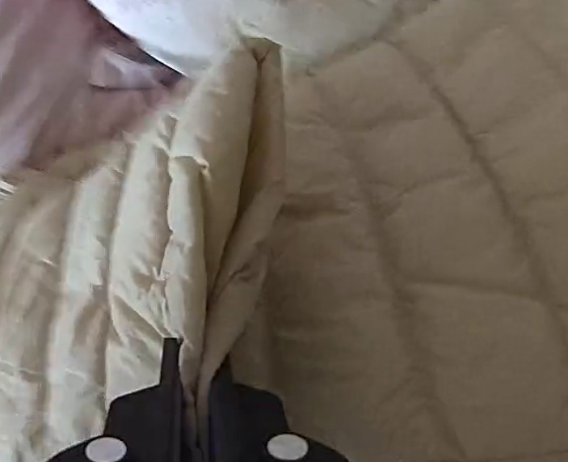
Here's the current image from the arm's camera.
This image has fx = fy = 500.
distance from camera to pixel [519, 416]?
12.2 cm
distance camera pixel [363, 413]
14.5 cm
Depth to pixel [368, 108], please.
22.1 cm
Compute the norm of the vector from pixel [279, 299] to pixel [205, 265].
6.8 cm
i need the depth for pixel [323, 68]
24.3 cm
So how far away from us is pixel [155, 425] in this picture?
8.7 cm
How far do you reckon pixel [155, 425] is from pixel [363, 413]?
7.8 cm
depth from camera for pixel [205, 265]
12.5 cm
